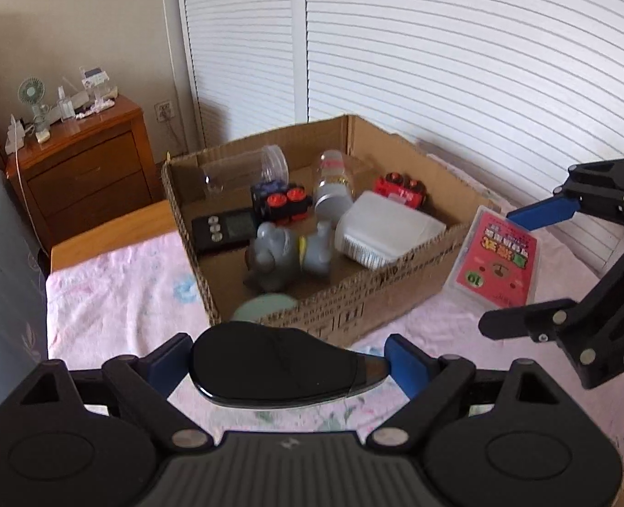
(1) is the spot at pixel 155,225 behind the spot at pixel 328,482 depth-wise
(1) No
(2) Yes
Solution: 2
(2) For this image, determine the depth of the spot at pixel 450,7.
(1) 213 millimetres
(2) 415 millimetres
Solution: 2
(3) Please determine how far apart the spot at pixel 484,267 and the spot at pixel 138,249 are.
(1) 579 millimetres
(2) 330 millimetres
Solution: 2
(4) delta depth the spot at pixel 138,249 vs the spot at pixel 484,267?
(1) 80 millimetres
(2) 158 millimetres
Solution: 2
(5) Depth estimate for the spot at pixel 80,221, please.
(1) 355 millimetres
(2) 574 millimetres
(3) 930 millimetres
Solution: 3
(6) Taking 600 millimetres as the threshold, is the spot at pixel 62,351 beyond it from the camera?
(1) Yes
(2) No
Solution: 2
